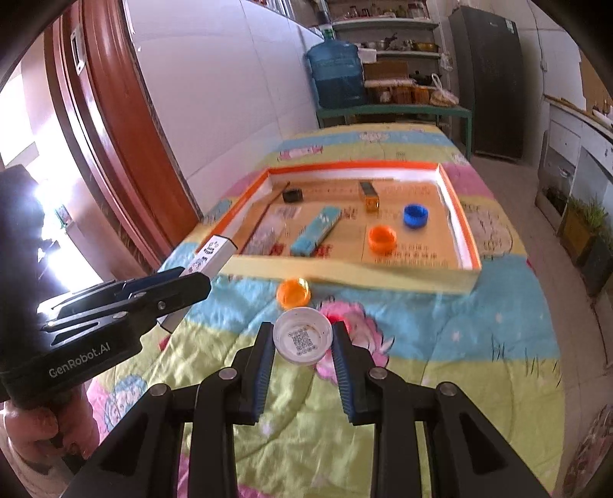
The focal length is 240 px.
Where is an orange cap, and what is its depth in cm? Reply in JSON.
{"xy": [294, 293], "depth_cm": 22.0}
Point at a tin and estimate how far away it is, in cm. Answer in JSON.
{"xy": [215, 251], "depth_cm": 15.3}
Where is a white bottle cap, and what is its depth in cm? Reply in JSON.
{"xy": [303, 337], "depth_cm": 11.2}
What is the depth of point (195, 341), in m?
0.208
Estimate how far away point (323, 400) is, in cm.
15.0
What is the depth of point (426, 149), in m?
0.427
